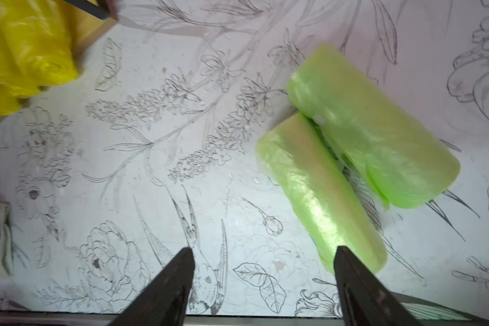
> Work out how far the outermost yellow roll located at (30, 19) is from the camera's viewpoint. Measure in centimeters. No need to be exact. Number only.
21
> how long is the thing, the green roll located at (408, 167)
Measure in centimeters. No need to be exact. Number only.
13
